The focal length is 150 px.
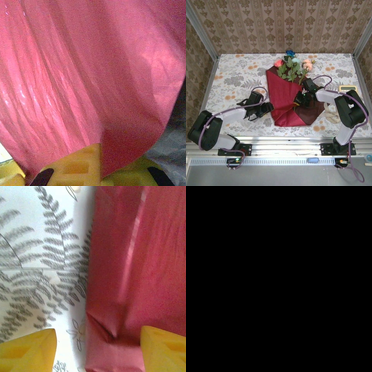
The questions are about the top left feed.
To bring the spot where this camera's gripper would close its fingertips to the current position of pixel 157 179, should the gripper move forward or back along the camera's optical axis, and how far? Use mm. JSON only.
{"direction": "back", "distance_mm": 39}

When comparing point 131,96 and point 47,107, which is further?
point 47,107

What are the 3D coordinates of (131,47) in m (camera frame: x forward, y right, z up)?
(0.072, 0.019, 0.022)

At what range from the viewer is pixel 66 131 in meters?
0.140

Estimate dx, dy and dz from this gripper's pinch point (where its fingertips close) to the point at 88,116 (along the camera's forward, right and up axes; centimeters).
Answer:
(2.0, -0.8, 1.8)

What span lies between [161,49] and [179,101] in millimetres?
26

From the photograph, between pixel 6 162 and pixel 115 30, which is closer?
pixel 115 30

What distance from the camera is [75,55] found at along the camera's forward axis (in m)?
0.096

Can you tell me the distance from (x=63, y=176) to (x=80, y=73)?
0.199 ft

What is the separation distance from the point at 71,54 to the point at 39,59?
37mm

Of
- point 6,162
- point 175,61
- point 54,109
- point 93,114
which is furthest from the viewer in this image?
point 6,162

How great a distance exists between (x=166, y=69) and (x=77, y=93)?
0.206 feet

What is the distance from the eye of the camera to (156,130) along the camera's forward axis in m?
0.085

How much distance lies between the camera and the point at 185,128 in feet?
0.241

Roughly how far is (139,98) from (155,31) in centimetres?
3.5

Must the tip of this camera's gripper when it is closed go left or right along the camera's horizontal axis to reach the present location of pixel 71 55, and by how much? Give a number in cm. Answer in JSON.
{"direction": "left", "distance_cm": 1.8}

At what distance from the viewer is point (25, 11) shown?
0.108 meters

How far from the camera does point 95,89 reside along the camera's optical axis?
9.7cm

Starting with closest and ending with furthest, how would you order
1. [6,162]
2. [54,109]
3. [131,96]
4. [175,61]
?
1. [175,61]
2. [131,96]
3. [54,109]
4. [6,162]

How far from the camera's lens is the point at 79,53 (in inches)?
3.66

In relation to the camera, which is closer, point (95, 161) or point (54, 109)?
point (95, 161)

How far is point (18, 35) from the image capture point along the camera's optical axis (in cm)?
12.7

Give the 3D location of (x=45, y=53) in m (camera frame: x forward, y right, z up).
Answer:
(0.112, -0.035, 0.029)

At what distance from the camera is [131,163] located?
0.068 m

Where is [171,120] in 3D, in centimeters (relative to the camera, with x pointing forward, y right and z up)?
(7.6, 4.1, -1.4)

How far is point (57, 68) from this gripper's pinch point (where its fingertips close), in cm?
6.4

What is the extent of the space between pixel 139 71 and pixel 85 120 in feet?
0.198
